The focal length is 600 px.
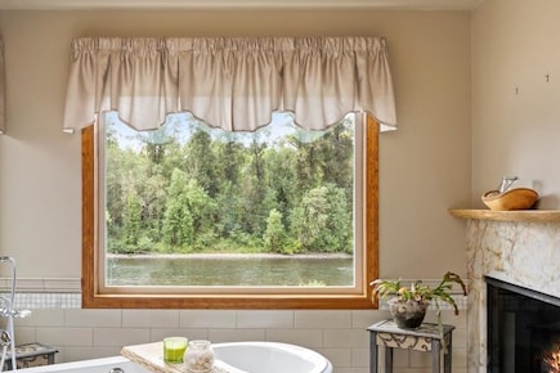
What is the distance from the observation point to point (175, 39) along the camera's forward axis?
3536mm

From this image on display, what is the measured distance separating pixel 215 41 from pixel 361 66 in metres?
0.87

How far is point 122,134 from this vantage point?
12.1ft

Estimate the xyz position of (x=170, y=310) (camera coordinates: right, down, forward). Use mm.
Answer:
(-662, 751, 3541)

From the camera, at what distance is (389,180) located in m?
3.69

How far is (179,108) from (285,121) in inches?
26.4

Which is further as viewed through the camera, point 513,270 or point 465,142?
point 465,142

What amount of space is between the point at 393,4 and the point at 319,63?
0.57 meters

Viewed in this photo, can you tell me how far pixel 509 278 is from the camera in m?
3.17

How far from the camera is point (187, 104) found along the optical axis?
11.5ft

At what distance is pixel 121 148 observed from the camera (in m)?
3.69

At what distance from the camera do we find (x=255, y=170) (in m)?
3.73

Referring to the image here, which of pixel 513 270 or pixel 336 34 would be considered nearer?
pixel 513 270

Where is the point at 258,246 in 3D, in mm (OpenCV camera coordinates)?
(-139, 376, 3726)

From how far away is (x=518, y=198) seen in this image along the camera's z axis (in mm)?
2937

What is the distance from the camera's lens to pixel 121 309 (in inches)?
139

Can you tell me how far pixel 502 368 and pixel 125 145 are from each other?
2.54 metres

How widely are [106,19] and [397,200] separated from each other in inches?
81.7

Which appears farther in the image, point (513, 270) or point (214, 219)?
point (214, 219)

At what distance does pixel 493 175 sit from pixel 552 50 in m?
0.82

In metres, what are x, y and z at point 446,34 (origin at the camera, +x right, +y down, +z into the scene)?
(1.00, -0.92, 3.75)
